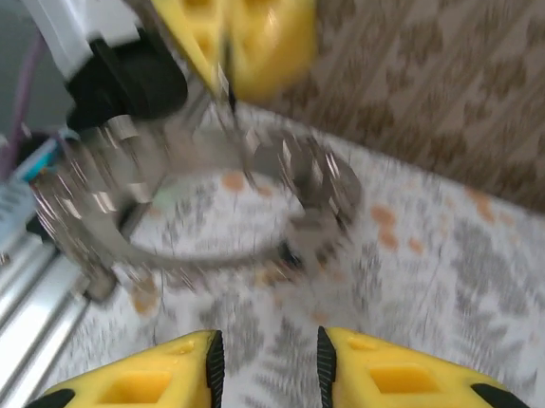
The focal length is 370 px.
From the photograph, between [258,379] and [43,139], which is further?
[43,139]

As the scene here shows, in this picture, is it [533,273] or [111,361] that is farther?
[533,273]

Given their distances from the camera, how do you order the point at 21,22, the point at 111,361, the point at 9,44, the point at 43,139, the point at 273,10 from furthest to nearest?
the point at 21,22, the point at 9,44, the point at 43,139, the point at 111,361, the point at 273,10

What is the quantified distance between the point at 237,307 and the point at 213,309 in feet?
0.074

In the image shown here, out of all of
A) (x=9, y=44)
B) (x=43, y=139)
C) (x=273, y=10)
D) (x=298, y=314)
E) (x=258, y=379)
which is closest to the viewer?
(x=273, y=10)

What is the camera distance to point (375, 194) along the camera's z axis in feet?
1.708

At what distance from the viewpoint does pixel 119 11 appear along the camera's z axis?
29.3 cm

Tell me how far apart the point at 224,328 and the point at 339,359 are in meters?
0.259

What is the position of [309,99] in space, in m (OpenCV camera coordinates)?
(0.063, -0.181, 0.640)

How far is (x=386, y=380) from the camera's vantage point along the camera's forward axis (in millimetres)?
71

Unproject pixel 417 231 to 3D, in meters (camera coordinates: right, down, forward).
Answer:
(0.191, 0.036, 0.492)

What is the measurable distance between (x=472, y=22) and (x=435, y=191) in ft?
0.806

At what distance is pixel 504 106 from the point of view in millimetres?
597

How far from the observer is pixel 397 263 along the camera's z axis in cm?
43.7

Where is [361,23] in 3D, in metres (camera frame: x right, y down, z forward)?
(0.131, -0.267, 0.548)

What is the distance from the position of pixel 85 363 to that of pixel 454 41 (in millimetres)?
606

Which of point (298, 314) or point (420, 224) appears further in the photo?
point (420, 224)

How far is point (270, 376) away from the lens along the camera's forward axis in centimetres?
29.9

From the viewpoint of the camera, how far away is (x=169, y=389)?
0.210 ft

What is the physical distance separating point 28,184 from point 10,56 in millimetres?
240

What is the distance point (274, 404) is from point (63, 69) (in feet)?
1.027

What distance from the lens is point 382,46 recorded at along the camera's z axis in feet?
1.856

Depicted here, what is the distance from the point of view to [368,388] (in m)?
0.063
